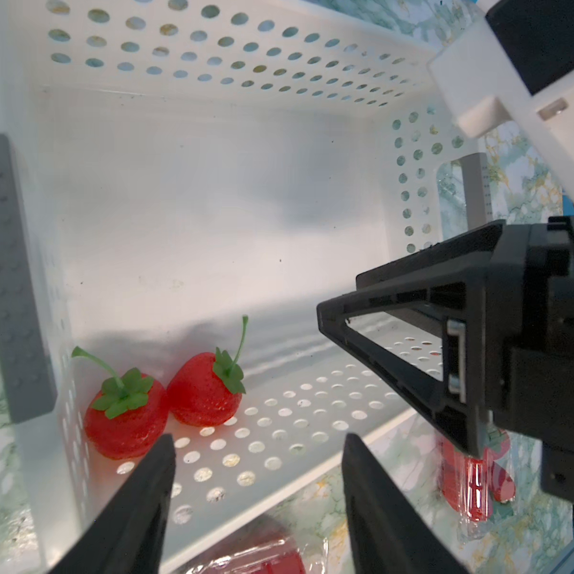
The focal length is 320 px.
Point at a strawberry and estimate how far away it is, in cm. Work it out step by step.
Pixel: (206, 389)
Opposite edges: (200, 353), (239, 402)
Span in pixels = √((239 − 200)² + (402 − 353)²) = 63 px
Physical span ≈ 3.6 cm
Distance = focal length × physical span / span in pixels = 320 × 3.6 / 63 = 18.3 cm
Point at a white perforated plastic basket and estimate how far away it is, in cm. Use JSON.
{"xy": [232, 140], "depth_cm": 22.8}
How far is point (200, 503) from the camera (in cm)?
14.4
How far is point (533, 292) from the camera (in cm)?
10.8
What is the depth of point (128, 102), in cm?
19.3
